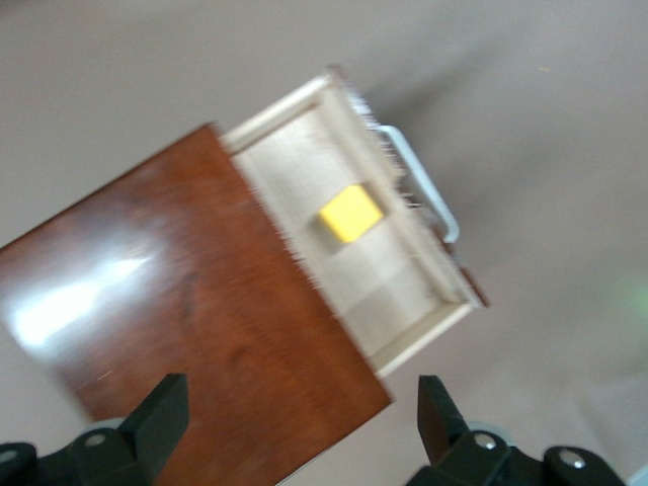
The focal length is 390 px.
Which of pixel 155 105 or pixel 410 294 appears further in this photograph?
pixel 155 105

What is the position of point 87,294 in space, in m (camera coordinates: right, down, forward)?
(-0.225, 0.044, 0.365)

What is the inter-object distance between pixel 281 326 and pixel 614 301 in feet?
2.017

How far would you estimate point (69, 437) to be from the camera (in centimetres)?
57.0

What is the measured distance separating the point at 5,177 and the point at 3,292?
279mm

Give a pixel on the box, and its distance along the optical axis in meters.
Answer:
[182,303], 0.377 meters

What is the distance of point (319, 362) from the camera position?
40.0 cm

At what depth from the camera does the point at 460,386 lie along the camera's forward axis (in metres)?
0.646

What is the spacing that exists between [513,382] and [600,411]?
177 mm

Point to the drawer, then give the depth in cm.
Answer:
(405,295), 50.0 cm

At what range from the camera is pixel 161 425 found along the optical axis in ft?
0.418

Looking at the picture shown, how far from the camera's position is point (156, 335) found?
14.77 inches

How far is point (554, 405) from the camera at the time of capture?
67.0 centimetres

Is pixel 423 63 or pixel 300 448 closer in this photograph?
pixel 300 448

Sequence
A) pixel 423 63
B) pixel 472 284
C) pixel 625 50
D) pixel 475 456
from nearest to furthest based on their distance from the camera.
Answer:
pixel 475 456, pixel 472 284, pixel 423 63, pixel 625 50

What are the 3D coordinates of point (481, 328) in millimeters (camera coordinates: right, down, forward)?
(255, 134, 648)

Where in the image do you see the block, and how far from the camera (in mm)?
(350, 214), 451 mm

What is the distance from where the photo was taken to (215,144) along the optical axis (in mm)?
373

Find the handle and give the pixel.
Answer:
(425, 188)

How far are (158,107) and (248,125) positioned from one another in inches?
8.85

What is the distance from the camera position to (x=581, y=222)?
0.664 metres
